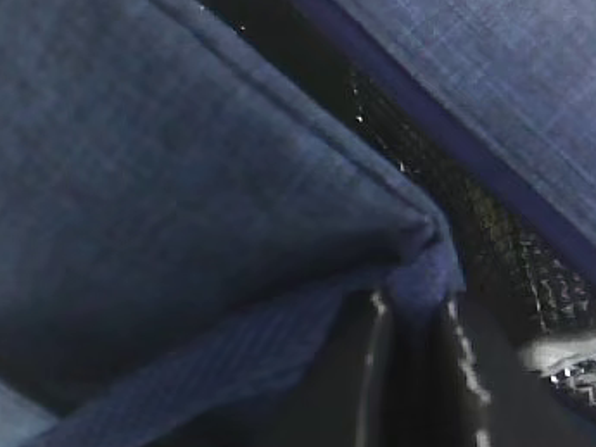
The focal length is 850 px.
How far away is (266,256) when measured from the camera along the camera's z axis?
11.2 centimetres

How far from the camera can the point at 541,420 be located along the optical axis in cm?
8.5

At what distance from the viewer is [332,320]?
111mm

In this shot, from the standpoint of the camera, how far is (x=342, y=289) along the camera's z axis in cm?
11.1

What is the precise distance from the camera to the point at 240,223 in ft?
0.36

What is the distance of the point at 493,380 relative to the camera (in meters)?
0.09

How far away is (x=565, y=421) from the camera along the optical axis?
84 millimetres
